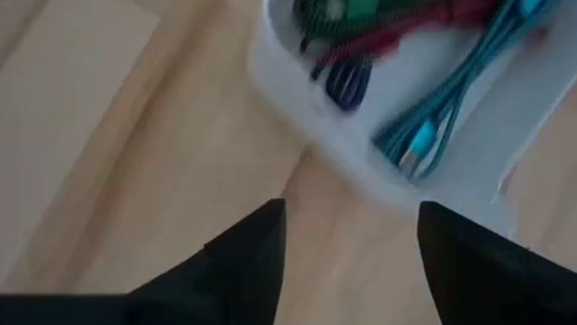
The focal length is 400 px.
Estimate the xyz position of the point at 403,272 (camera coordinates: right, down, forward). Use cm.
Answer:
(7.0, 6.6, 23.8)

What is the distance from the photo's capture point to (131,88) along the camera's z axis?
190 millimetres

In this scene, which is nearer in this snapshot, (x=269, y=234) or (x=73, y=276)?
(x=269, y=234)

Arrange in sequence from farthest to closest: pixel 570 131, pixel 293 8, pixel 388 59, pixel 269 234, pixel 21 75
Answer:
pixel 570 131 > pixel 388 59 > pixel 293 8 > pixel 21 75 > pixel 269 234

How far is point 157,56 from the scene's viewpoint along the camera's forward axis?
192mm

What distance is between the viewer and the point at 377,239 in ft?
0.761

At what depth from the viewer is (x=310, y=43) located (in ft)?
0.664

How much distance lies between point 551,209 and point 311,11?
0.740ft

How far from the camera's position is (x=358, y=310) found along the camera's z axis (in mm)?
230

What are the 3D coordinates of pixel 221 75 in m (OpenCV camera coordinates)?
(-0.033, -0.043, 0.201)

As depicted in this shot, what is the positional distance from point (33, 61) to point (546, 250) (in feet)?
1.080

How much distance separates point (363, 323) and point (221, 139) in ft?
0.437

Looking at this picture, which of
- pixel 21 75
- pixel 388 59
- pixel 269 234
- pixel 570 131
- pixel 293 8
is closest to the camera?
pixel 269 234

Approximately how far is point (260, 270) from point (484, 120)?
0.693 feet

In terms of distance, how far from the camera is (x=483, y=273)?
0.232ft

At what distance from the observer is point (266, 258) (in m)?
0.081

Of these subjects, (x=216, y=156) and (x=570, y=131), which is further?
(x=570, y=131)

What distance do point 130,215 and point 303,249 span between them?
0.088 metres

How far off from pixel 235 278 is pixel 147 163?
0.462 ft

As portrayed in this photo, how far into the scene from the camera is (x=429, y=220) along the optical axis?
95mm

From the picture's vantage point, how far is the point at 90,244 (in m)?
0.187

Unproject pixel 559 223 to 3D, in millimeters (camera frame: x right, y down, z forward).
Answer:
(199, 45, 278)
